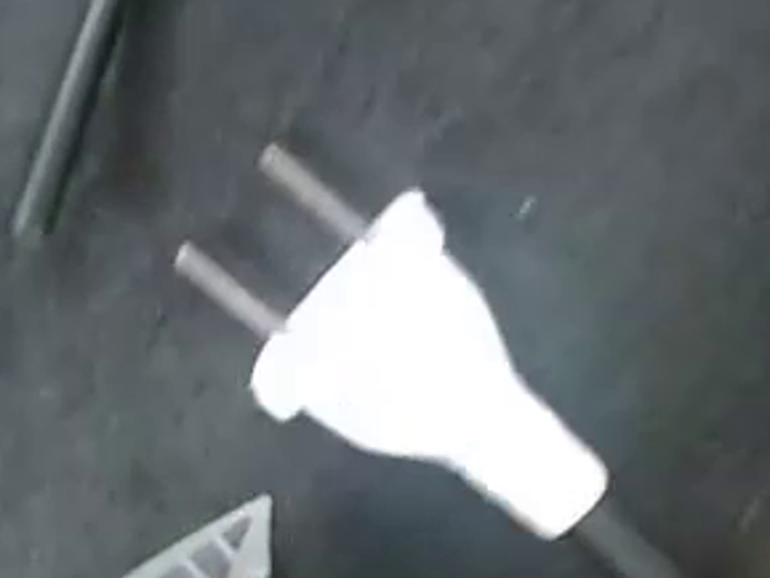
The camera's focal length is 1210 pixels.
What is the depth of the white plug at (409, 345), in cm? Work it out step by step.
Real span ≈ 2.3 cm
Edge pixels: (307, 414), (482, 297)
Span in pixels = sqrt((482 - 307)^2 + (414 - 297)^2) = 211 px
Depth = focal length * real span / span in pixels = 1210 * 2.3 / 211 = 13.2 cm
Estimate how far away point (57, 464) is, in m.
0.134
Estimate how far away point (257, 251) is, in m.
0.129
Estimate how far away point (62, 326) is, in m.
0.130
